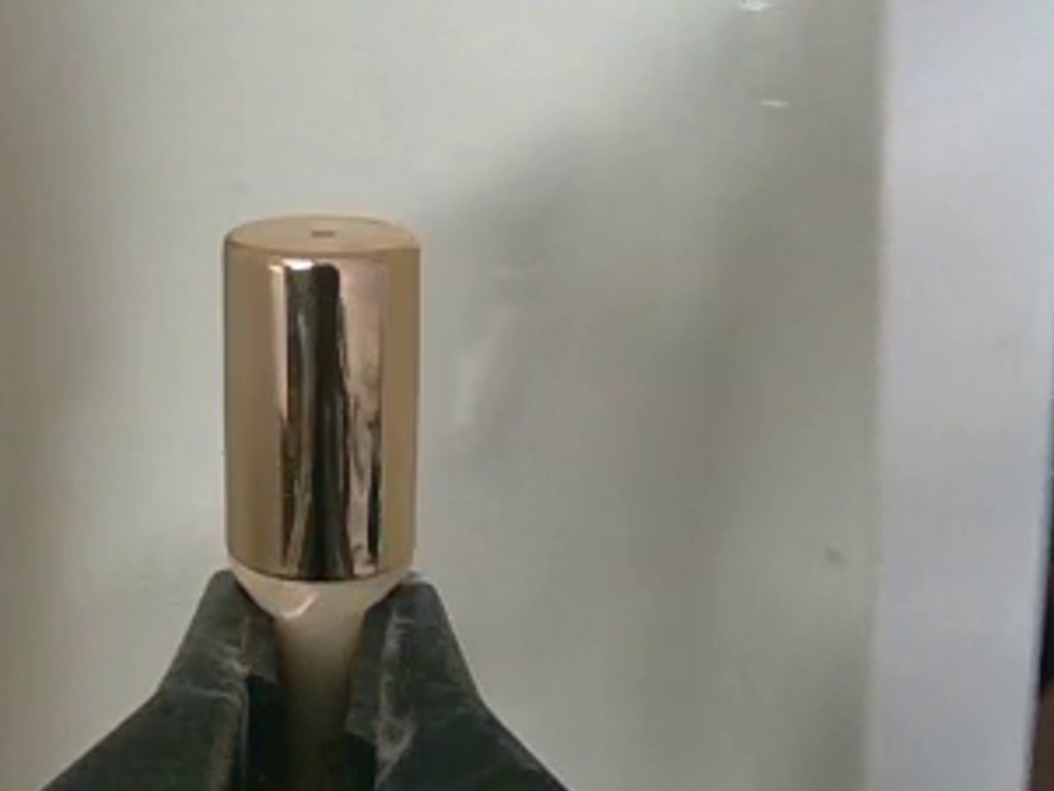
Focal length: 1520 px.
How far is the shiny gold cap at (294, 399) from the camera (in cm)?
12.3
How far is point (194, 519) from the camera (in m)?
0.24
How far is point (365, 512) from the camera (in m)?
0.12
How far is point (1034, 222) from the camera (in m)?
0.12
